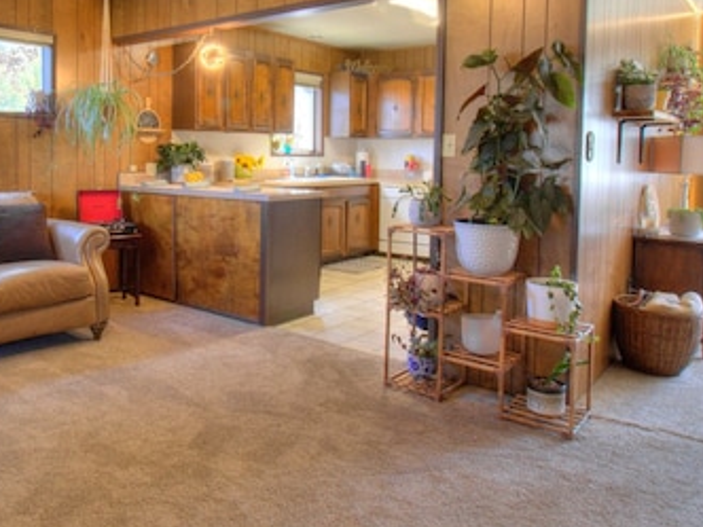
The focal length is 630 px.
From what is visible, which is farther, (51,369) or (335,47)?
(335,47)

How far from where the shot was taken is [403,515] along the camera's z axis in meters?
2.14

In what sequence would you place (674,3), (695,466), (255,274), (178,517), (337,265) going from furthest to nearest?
(337,265) > (674,3) > (255,274) > (695,466) > (178,517)

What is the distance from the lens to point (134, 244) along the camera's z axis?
176 inches

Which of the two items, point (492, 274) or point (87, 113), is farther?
point (87, 113)

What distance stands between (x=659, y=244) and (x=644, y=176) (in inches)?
18.6

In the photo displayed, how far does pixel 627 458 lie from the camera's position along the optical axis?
2700 millimetres

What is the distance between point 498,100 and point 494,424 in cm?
140

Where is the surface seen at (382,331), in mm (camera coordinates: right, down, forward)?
(168, 428, 4279)

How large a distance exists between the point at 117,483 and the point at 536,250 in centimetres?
210

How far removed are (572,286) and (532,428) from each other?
627mm

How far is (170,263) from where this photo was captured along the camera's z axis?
4.56 m

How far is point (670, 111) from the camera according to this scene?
4173 millimetres

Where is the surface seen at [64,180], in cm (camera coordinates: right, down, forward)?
(-216, -61, 442)

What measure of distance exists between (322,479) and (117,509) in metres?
0.71

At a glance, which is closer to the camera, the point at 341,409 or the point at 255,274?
the point at 341,409

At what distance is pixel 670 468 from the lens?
2.64m

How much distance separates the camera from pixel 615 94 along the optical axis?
11.5ft

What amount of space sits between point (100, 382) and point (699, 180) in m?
5.30

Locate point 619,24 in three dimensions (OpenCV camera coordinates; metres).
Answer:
(1.37, -1.26, 3.49)

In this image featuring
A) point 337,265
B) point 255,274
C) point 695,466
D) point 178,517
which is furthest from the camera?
point 337,265

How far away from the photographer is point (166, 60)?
16.6 ft

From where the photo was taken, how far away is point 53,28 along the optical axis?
4.22m
